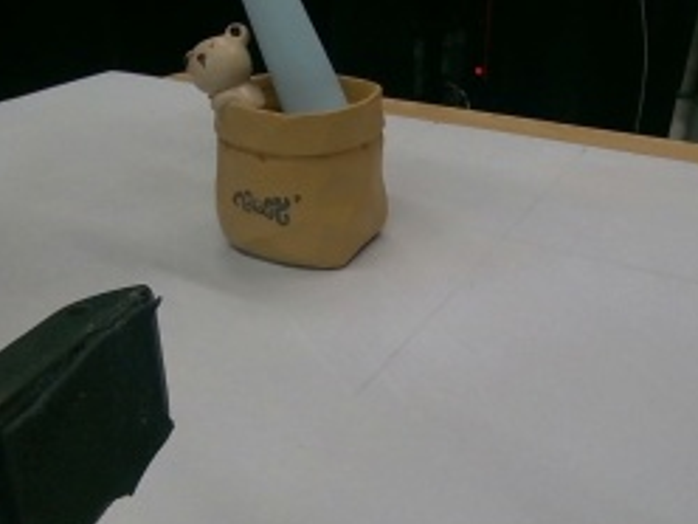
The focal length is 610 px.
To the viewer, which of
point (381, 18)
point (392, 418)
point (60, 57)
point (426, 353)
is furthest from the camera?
point (381, 18)

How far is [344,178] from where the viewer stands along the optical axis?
0.277 m

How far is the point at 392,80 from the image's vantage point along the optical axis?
1.605m

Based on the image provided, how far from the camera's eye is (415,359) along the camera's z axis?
233 millimetres

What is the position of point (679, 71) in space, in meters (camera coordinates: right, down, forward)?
(0.818, -0.471, 1.452)

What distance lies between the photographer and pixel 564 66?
62.56 inches

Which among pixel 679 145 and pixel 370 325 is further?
pixel 679 145

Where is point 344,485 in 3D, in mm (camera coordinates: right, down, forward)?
(-1, 68, 184)

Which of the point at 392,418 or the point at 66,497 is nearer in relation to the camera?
the point at 66,497

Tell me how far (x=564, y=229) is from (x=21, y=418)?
0.293 metres

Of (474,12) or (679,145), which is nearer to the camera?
(679,145)

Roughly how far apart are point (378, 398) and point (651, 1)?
1.572m

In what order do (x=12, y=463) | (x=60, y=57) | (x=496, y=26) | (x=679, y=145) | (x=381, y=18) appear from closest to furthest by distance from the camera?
1. (x=12, y=463)
2. (x=679, y=145)
3. (x=60, y=57)
4. (x=381, y=18)
5. (x=496, y=26)

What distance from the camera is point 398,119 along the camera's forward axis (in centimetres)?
49.4

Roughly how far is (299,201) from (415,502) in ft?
0.481

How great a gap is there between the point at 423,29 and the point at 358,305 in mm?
1717

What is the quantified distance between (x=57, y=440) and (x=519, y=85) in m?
1.894

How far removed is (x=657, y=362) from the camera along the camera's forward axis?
21.7 cm

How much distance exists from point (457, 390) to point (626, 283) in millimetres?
106

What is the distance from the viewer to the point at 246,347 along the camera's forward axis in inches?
9.80

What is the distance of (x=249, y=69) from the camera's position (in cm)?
27.7

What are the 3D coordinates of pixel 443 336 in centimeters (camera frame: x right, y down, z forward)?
(3.8, 3.0, 24.4)

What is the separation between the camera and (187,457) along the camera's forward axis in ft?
0.660
